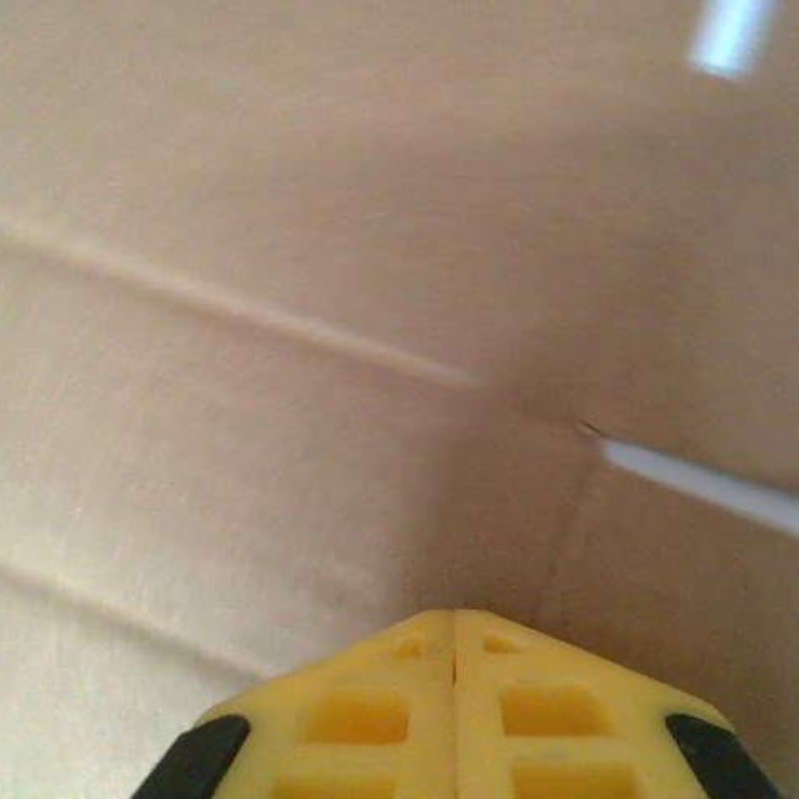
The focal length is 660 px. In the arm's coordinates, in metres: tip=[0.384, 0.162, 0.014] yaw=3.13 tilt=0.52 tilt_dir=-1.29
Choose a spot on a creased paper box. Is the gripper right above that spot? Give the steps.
Creased paper box: at (242, 215)
Going straight down, the gripper lands at: (459, 640)
Offset right in the picture ≈ -0.033 m
Offset up in the picture ≈ 0.066 m
Picture right, in the arm's axes = (cos(yaw), sin(yaw)) = (cos(3.13), sin(3.13)) = (-1.000, 0.012)
Picture up, in the arm's axes = (-sin(yaw), cos(yaw)) = (-0.012, -1.000)
Move = offset right * picture right + offset up * picture up = -0.033 * (-1.000, 0.012) + 0.066 * (-0.012, -1.000) = (0.032, -0.066) m
New position = tip + move = (0.384, 0.162) + (0.032, -0.066) = (0.416, 0.096) m
Length of the move = sqrt(0.032^2 + (-0.066)^2) = 0.073 m
Lined up (within 0.02 m)? 0.073 >= 0.02, so no
